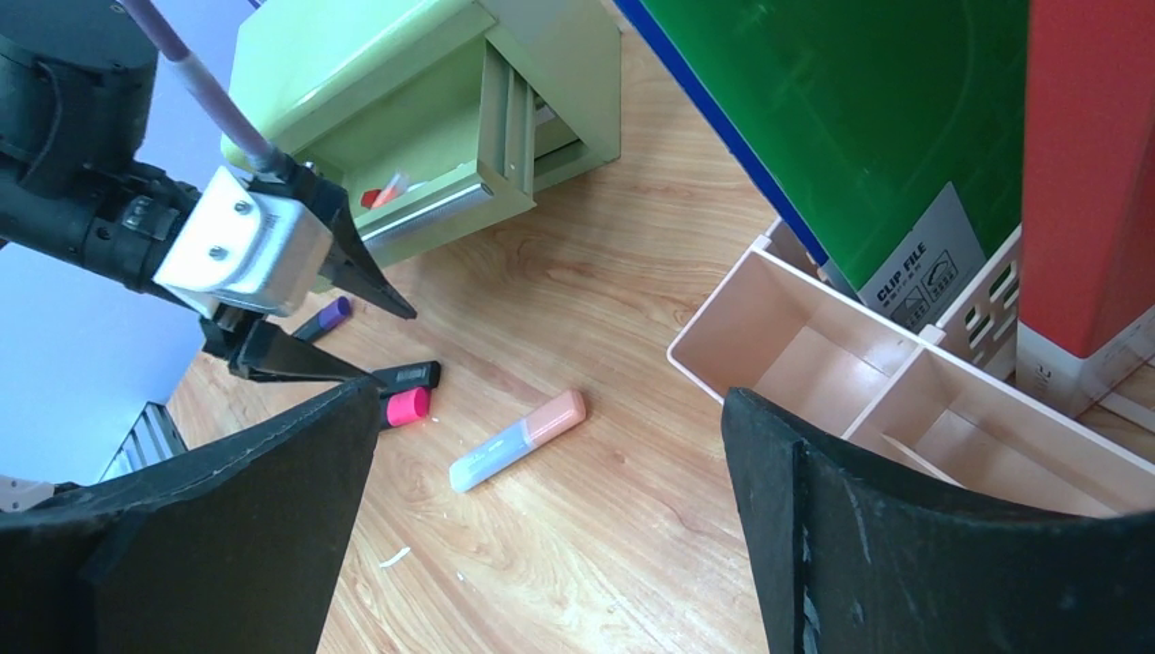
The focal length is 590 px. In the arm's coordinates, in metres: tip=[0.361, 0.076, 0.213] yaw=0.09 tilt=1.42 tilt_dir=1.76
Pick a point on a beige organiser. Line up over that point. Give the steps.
Beige organiser: at (1000, 455)
Going straight down, the gripper lands at: (773, 522)
Gap right in the image ≈ 0.102 m
Gap up in the image ≈ 0.016 m
Image right, in the arm's axes = (cos(yaw), sin(yaw)) = (cos(0.09), sin(0.09)) = (0.996, 0.090)
Image up, in the arm's axes = (-sin(yaw), cos(yaw)) = (-0.090, 0.996)
Move = gap right * image right + gap up * image up = 0.102 * (0.996, 0.090) + 0.016 * (-0.090, 0.996) = (0.100, 0.025) m
Target = tip + move = (0.361, 0.076) + (0.100, 0.025) = (0.461, 0.101) m
Length of the move = sqrt(0.100^2 + 0.025^2) = 0.103 m
Lined up before the move (within 0.02 m)? 0.103 >= 0.02, so no
